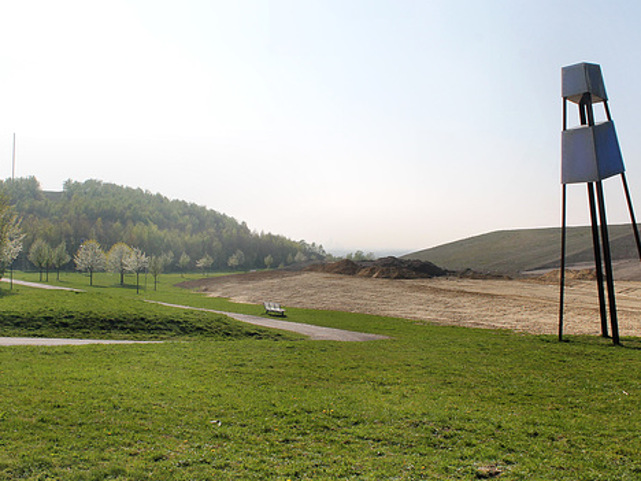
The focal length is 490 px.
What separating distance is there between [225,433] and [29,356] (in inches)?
349

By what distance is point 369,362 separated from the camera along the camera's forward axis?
15294mm

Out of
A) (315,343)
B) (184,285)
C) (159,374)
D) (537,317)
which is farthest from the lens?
(184,285)

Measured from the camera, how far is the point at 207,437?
8.02 meters

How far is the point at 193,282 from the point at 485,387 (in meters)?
62.1

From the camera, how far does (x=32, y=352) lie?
570 inches

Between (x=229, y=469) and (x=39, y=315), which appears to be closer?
(x=229, y=469)

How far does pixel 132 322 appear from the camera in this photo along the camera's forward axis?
2234 centimetres

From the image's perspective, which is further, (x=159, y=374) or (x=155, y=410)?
(x=159, y=374)

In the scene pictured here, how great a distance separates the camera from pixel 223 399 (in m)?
10.3

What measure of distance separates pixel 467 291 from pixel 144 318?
103 feet

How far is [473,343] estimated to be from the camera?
20.2 meters

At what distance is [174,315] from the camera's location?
24.1 meters

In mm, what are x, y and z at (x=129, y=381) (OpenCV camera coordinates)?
(-4576, 3382, 11453)

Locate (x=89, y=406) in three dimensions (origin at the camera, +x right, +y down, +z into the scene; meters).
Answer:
(-4.51, 3.24, 9.31)

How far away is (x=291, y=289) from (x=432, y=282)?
52.8ft

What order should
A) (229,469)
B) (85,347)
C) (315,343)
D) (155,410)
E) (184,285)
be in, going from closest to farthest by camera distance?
1. (229,469)
2. (155,410)
3. (85,347)
4. (315,343)
5. (184,285)

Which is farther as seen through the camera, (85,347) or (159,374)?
(85,347)

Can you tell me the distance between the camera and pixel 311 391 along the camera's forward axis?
1141 centimetres

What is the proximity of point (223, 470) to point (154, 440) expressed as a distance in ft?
5.42

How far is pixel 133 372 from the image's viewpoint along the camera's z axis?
12587 mm

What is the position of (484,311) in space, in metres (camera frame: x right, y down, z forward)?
(11.32, 4.98, 34.41)

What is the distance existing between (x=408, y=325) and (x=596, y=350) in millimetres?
10293
